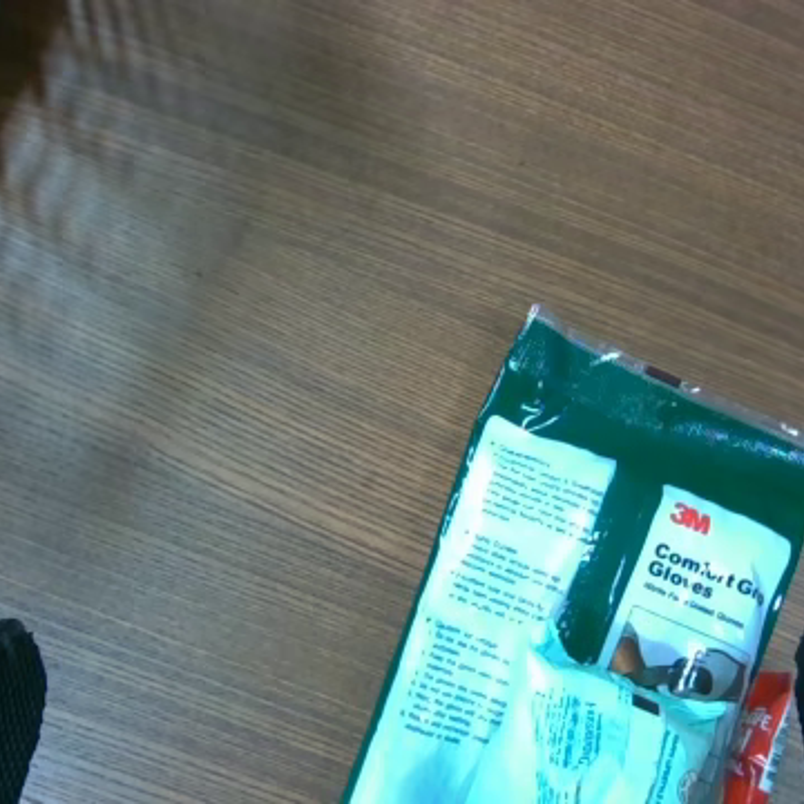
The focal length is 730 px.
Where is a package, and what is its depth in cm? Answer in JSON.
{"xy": [626, 523], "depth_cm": 26.9}
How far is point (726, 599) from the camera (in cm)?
26.9
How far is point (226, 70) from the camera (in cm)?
30.4
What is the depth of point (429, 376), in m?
0.29
